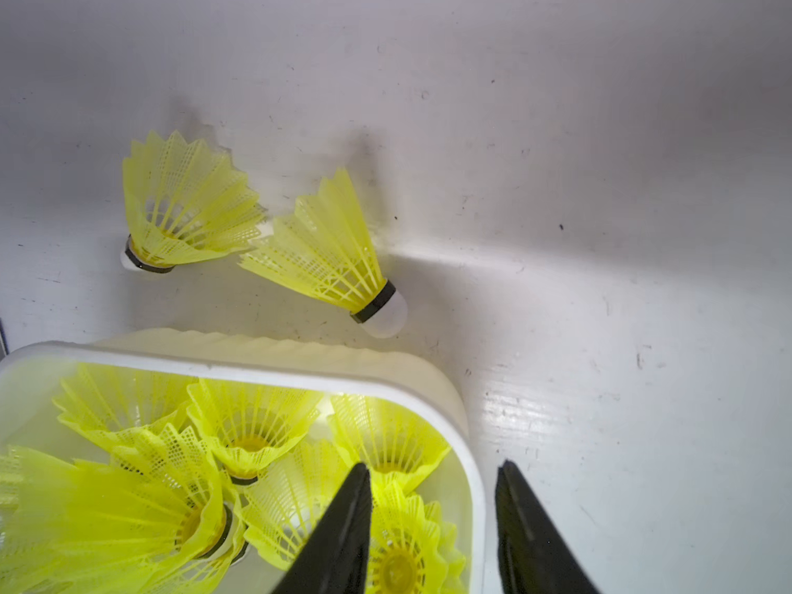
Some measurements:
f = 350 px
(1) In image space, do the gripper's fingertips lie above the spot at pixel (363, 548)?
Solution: Yes.
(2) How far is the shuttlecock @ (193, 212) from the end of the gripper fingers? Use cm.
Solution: I'd put it at 17.2 cm.
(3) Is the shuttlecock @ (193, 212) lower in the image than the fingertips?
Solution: No.
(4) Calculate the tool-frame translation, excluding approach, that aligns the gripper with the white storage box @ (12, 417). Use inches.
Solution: You'd move 8.0 in to the left and 1.7 in down.
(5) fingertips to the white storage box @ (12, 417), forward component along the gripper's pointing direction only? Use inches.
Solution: 2.4 in along the approach axis.
